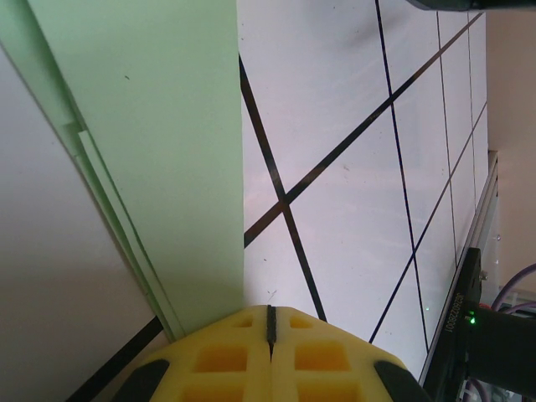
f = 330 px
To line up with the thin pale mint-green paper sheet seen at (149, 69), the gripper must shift left.
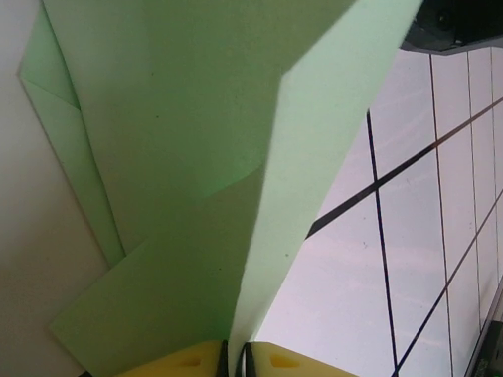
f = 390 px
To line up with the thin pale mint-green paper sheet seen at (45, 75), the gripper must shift left.
